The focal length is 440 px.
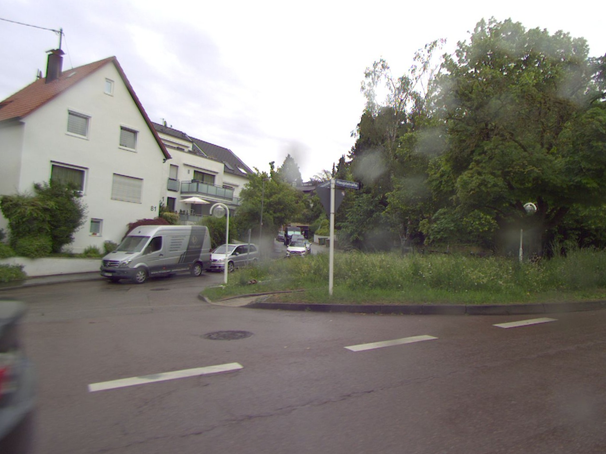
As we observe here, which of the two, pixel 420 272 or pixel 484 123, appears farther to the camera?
pixel 484 123

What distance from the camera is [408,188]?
84.1 ft

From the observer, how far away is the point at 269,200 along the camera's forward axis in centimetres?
4097

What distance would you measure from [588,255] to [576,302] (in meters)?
5.59

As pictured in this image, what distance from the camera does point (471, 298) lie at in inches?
325

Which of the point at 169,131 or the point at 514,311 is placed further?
the point at 169,131

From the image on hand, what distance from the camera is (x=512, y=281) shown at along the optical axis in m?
9.36

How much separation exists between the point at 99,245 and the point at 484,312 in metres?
22.2

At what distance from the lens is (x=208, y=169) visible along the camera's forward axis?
42703 millimetres

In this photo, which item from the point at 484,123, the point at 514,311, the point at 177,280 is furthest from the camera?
the point at 177,280

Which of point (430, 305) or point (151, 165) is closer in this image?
point (430, 305)

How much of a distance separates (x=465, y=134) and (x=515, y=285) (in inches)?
180

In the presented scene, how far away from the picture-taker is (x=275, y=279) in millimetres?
14419

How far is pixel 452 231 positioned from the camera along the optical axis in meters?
11.4

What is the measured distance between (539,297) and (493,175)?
3005 millimetres

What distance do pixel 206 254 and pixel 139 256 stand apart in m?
4.37

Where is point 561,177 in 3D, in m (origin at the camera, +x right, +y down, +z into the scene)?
(6.35, -1.17, 10.63)

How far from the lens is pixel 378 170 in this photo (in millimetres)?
28619

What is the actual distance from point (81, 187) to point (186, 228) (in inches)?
256

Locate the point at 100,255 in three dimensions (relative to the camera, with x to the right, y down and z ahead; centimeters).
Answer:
(-920, 124, 1994)

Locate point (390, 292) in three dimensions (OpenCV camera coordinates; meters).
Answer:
(1.78, 1.29, 8.92)

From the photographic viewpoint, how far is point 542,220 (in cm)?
1201

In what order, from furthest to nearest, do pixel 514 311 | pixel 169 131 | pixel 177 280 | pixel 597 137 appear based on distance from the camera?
pixel 169 131
pixel 177 280
pixel 597 137
pixel 514 311
